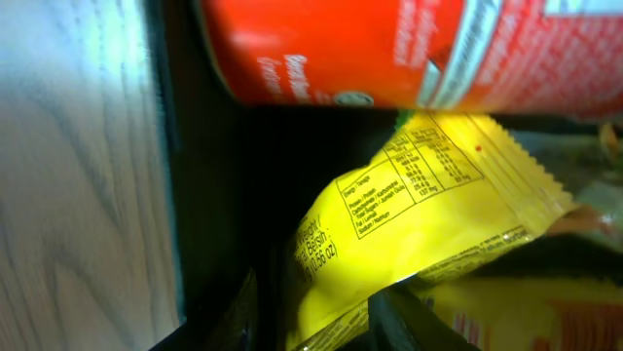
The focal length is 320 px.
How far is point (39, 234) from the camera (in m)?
0.179
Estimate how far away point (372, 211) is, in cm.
8.3
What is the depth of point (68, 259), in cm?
18.2
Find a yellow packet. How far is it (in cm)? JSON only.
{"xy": [419, 206], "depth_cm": 7.9}
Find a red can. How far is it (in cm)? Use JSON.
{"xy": [389, 49], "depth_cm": 6.4}
